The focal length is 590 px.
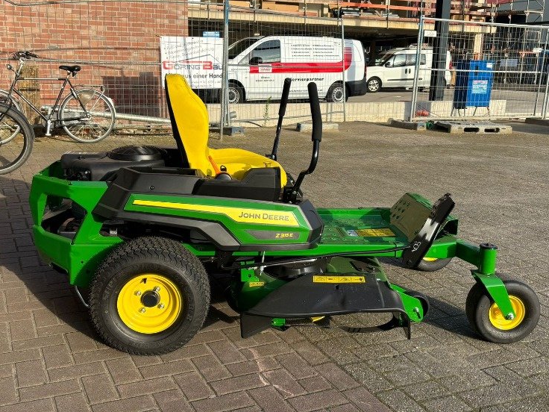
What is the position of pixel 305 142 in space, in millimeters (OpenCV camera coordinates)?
(537, -1094, 10296)

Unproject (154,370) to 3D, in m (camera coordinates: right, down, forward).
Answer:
(-0.58, 0.79, 2.88)

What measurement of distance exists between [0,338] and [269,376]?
1447mm

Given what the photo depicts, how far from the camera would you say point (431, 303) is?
12.3ft

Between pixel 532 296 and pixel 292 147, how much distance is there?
22.2 ft

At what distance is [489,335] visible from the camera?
322 centimetres

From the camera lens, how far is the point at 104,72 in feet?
35.2

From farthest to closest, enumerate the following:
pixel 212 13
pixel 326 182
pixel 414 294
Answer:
pixel 212 13 → pixel 326 182 → pixel 414 294

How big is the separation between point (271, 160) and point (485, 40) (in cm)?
1190

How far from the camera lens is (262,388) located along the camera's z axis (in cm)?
275

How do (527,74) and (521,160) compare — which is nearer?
(521,160)

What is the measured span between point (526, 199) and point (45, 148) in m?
6.52

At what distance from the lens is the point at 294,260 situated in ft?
10.5

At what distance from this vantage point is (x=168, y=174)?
316cm

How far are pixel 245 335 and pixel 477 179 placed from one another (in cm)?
561

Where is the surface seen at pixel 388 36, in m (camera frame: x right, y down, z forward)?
(6.35, -9.43, 33.03)

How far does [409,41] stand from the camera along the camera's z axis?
3359 centimetres

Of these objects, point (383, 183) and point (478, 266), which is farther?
point (383, 183)

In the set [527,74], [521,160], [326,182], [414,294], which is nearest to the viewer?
[414,294]

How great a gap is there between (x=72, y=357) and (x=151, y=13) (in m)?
9.02

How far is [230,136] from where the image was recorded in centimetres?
1043

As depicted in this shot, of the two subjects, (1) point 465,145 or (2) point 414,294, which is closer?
(2) point 414,294

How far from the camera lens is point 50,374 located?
110 inches
